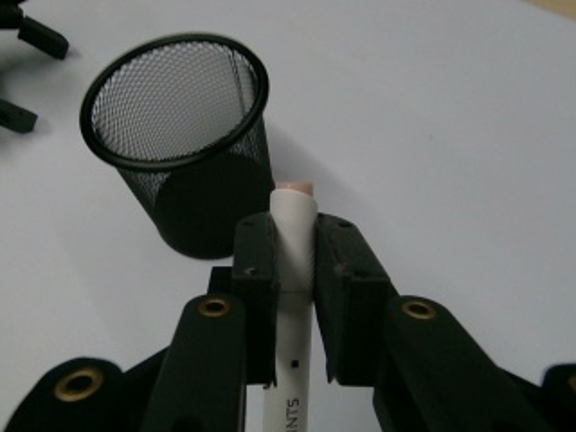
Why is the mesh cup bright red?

It isn't red; it's black.

In this picture, how far from the camera is the point at column 522, row 125 in millimetres? Number only.

283

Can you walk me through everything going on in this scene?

A black gripper is holding a slim white pen-like object with a pinkish tip, pointing away from the camera. Just beyond it, a round black mesh cup stands on a plain pale surface. Some dark parts of another object poke in at the upper left corner.

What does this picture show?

A black gripper holds a white pen-like object in front of a black mesh cup on a pale surface.

Say which is nearer to the lens: the slim white marker pen at column 292, row 270 or the point at column 229, row 215.

slim white marker pen at column 292, row 270

Let me know the depth of the point at column 333, row 40. [millimetres] Number only.

339

